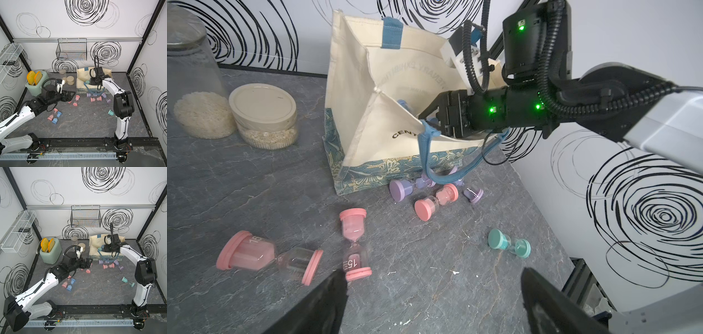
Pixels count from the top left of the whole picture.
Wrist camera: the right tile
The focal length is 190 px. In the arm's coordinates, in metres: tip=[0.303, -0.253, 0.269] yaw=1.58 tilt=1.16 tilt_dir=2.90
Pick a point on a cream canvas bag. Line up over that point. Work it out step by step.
Cream canvas bag: at (370, 121)
Spot straight below the gripper: (347, 298)
Gap right in the image ≈ -0.043 m (as if seen from straight overhead; perspective puts the point's pixel right of the landing spot)
Gap up in the image ≈ 0.167 m
Image right, in the arm's axes = (cos(yaw), sin(yaw)) = (cos(1.58), sin(1.58)) = (-0.009, 1.000)
Image up, in the arm's axes = (-sin(yaw), cos(yaw)) = (-1.000, -0.009)
Move = gap right × image right + gap up × image up = -0.043 × (-0.009, 1.000) + 0.167 × (-1.000, -0.009) = (-0.167, -0.045) m
New position = tip + move = (0.303, -0.253) + (-0.167, -0.045) = (0.136, -0.298) m
Length of the move = √((-0.167)² + (-0.045)²) = 0.173 m
Lined up to begin with (within 0.02 m)? 0.173 ≥ 0.02, so no
